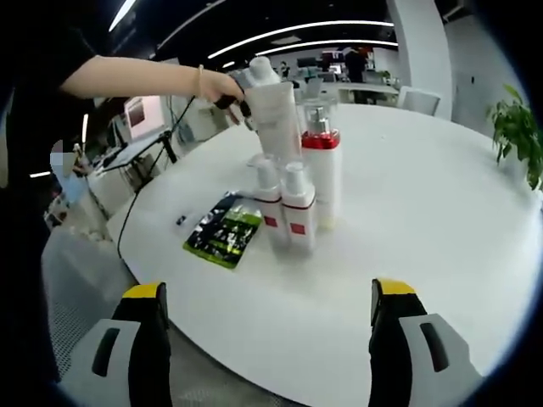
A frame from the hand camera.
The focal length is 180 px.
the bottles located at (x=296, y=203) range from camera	16.5 cm
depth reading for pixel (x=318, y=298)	16.9 cm
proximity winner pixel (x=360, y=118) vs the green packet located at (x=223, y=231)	the green packet located at (x=223, y=231)
